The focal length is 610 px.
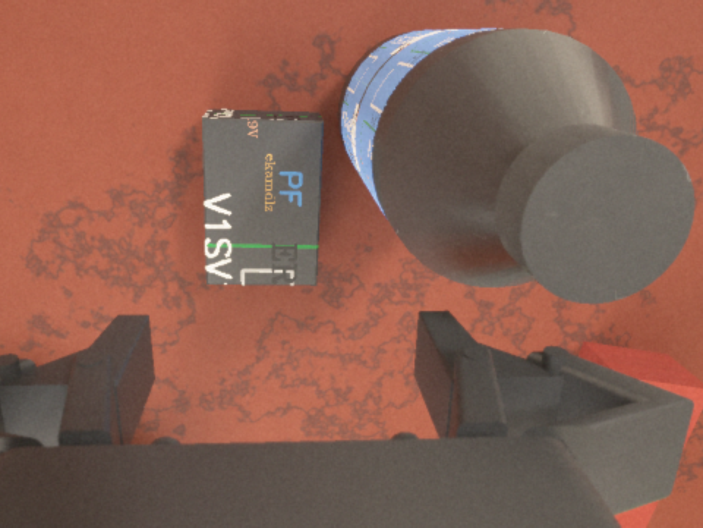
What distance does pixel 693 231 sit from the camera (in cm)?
28.2

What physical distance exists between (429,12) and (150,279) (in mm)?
157

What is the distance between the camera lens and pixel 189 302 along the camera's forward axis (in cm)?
26.5

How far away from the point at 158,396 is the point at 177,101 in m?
0.13

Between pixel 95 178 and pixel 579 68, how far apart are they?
0.611ft

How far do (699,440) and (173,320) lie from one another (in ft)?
0.88

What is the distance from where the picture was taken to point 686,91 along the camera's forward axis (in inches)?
10.20

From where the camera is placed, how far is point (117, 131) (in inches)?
9.30

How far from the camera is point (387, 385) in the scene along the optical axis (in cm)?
29.2

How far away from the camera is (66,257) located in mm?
251

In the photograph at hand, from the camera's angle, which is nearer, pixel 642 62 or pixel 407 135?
pixel 407 135

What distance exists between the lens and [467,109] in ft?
0.42

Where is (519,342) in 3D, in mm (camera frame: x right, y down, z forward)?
(78, 37, 292)

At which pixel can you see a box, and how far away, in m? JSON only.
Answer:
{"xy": [262, 195], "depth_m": 0.224}

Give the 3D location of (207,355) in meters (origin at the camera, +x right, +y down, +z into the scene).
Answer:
(-0.066, 0.042, 0.275)

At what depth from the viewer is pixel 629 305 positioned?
292mm

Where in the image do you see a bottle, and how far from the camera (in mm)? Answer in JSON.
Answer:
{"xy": [488, 160], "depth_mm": 123}
